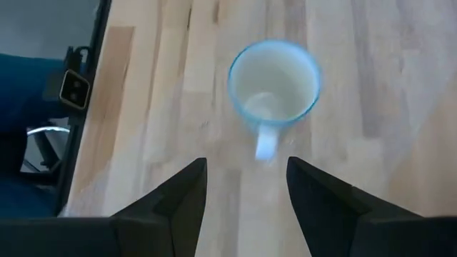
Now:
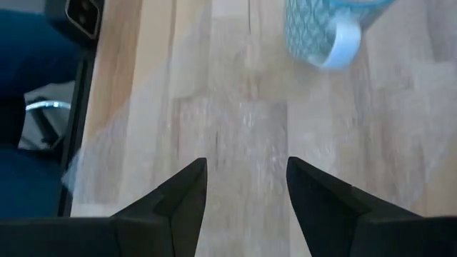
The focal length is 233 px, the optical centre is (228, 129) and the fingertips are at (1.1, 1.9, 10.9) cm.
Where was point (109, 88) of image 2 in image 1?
[95, 150]
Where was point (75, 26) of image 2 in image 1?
[67, 104]
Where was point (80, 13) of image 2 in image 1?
[72, 92]
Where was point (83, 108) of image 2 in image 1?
[72, 166]
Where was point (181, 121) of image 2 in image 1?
[151, 184]
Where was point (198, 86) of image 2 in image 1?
[167, 154]
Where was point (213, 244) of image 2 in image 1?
out of view
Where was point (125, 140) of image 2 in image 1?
[103, 201]
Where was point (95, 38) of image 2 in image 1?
[85, 108]
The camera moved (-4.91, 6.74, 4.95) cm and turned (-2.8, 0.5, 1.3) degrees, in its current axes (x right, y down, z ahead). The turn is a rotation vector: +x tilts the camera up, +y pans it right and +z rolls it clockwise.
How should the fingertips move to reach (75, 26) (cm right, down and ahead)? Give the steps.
Match in image 1: (67, 104)
Lens distortion: small
Corrected for the turn = (67, 104) rotated by (2.8, -0.5, -1.3) degrees = (62, 96)
Shift in y = 96 − 26 = 70 px
Pixels from centre = 96 − 129 = -33 px
Depth = (focal length × move down − pixels from centre × move ahead) / shift = (233 × 6.74 − (-33) × 4.95) / 70 = (1570.42 − (-163.35)) / 70 = 1733.77 / 70 = 24.8 cm
Right of the camera ≈ -16.6 cm
Down from the camera ≈ -11.1 cm
Offset = (right, down, depth) − fingertips = (-16.6, -11.1, 24.8) − (1.1, 1.9, 10.9) = (-17.7, -13.0, 13.9) cm
Between the fingers? no
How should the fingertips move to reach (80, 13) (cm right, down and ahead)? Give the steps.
Match in image 1: (72, 92)
Lens distortion: small
Corrected for the turn = (72, 92) rotated by (2.8, -0.5, -1.3) degrees = (67, 84)
Shift in y = 84 − 13 = 71 px
Pixels from centre = 84 − 129 = -45 px
Depth = (focal length × move down − pixels from centre × move ahead) / shift = (233 × 6.74 − (-45) × 4.95) / 71 = (1570.42 − (-222.75)) / 71 = 1793.17 / 71 = 25.3 cm
Right of the camera ≈ -16.4 cm
Down from the camera ≈ -12.8 cm
Offset = (right, down, depth) − fingertips = (-16.4, -12.8, 25.3) − (1.1, 1.9, 10.9) = (-17.5, -14.7, 14.4) cm
Between the fingers? no
